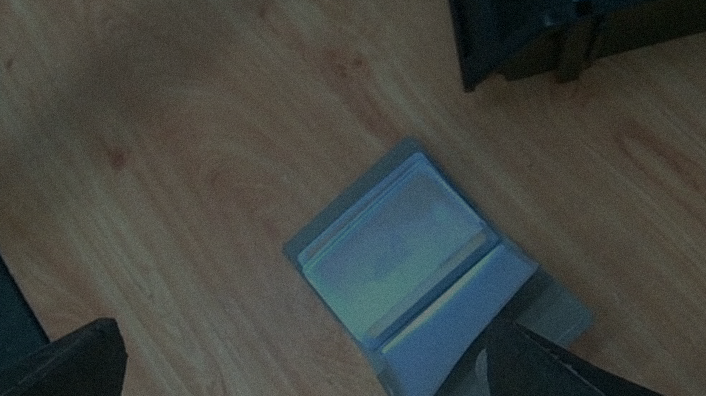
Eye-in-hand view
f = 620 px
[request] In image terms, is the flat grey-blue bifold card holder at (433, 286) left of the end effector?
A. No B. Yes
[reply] A. No
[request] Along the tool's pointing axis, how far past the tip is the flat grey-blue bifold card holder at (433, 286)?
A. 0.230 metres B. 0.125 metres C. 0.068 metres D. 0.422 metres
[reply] B. 0.125 metres
